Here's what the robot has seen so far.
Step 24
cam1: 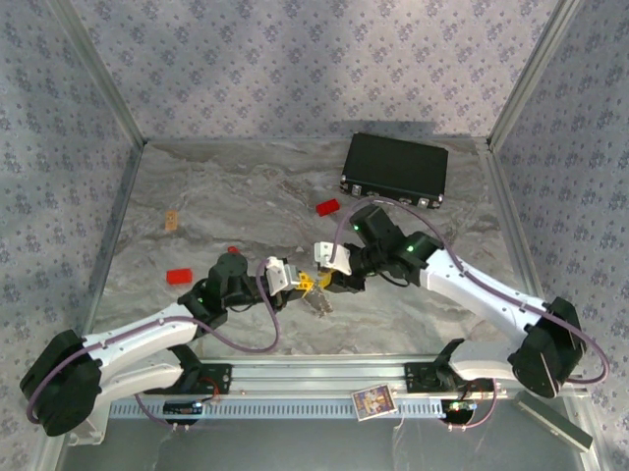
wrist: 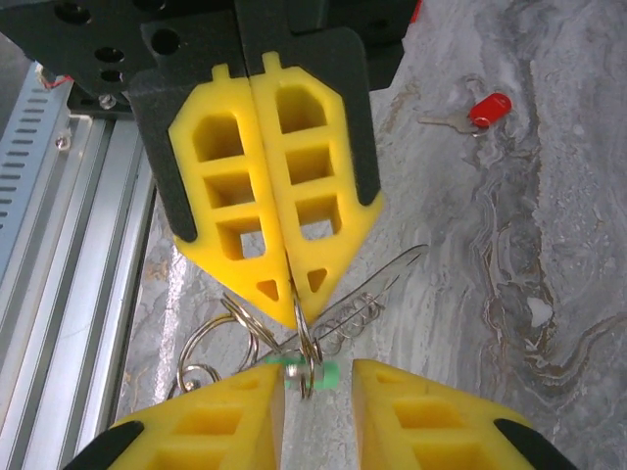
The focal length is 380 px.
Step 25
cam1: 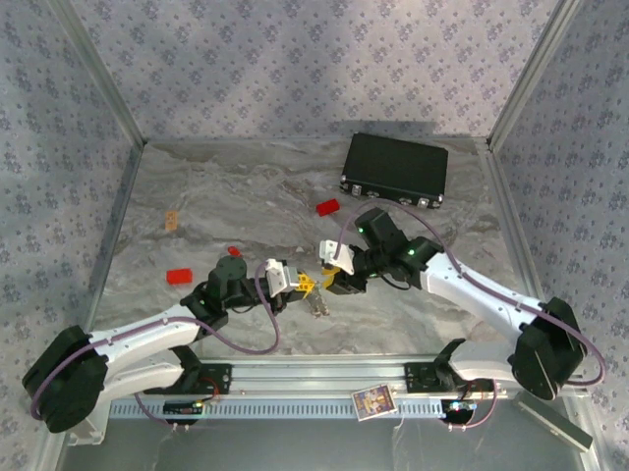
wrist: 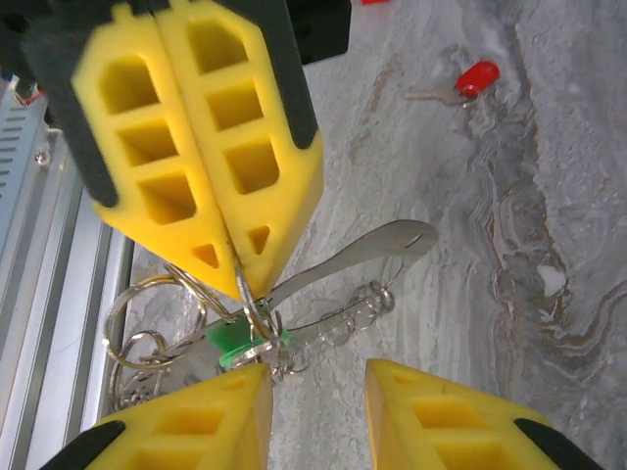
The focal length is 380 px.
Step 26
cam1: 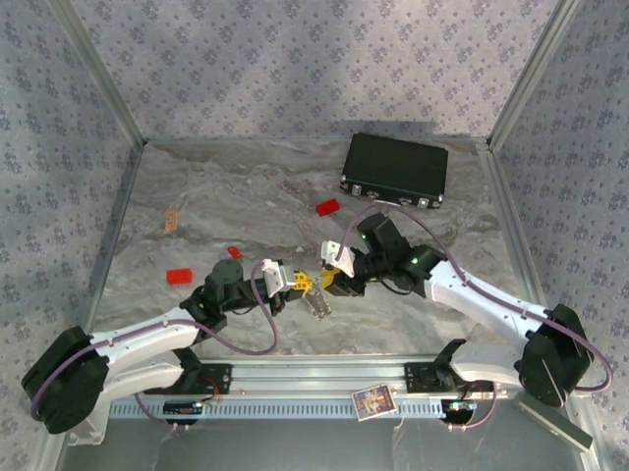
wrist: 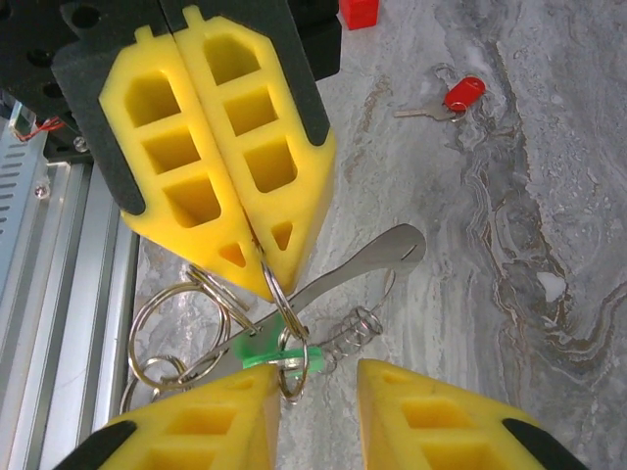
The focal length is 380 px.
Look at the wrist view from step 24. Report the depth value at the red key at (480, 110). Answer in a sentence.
It's 33.9 cm away.

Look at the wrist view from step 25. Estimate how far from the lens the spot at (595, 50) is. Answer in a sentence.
That's 34.2 cm.

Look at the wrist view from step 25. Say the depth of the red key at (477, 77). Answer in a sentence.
I'd say 32.4 cm.

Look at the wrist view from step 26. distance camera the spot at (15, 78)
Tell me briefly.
Approximately 9.9 cm.

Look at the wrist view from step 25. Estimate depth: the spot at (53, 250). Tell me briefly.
27.9 cm or so.

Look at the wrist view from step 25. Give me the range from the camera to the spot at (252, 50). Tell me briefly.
Roughly 7.7 cm from the viewpoint.

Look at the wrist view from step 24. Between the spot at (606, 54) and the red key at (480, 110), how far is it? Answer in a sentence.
It's about 16.6 cm.

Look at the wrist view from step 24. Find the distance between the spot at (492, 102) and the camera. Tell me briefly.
Roughly 34.3 cm.

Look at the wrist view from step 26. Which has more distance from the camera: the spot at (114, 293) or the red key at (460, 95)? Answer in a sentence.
My answer is the red key at (460, 95).

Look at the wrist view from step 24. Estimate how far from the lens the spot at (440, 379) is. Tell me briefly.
25.8 cm, roughly.

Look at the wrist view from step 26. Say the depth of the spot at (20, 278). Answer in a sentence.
The spot at (20, 278) sits about 28.1 cm away.

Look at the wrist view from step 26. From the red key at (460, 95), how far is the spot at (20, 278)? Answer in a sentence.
It comes to 38.5 cm.

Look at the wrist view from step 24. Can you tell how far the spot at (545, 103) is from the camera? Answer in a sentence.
I'd estimate 35.3 cm.

